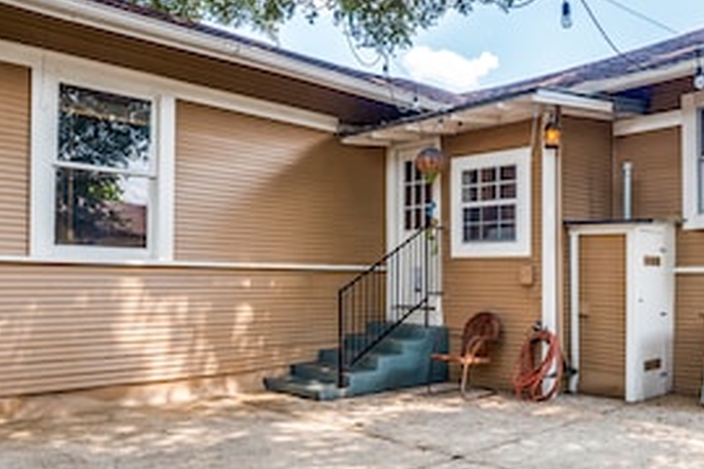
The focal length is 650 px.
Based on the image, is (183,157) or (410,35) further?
(410,35)

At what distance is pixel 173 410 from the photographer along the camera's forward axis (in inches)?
266

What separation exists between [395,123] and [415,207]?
130 cm

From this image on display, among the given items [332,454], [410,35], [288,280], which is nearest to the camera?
[332,454]

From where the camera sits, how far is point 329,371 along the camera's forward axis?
7664 mm

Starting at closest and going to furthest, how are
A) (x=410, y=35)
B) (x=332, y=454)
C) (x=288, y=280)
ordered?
(x=332, y=454)
(x=288, y=280)
(x=410, y=35)

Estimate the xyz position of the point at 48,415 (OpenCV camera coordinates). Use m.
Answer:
(-2.69, 1.71, 6.58)

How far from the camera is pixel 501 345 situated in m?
7.30

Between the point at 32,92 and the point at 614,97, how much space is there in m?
6.01

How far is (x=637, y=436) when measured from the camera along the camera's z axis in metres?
4.90

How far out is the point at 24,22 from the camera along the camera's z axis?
6.56 m

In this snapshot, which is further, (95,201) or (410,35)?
(410,35)

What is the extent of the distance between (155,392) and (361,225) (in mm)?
3219

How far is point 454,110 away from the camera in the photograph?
7.08 metres

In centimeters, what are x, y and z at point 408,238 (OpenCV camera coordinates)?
(84, 8, 865)

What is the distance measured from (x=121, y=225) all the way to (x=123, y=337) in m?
1.13

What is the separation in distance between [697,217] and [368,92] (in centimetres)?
413

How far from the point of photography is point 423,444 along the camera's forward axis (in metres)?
4.98

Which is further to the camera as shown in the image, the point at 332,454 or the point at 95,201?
the point at 95,201

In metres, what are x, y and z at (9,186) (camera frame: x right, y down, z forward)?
(-2.95, -0.39, 6.62)

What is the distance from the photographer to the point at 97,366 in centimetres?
688

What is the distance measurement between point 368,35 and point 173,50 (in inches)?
153

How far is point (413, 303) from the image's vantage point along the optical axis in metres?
8.49
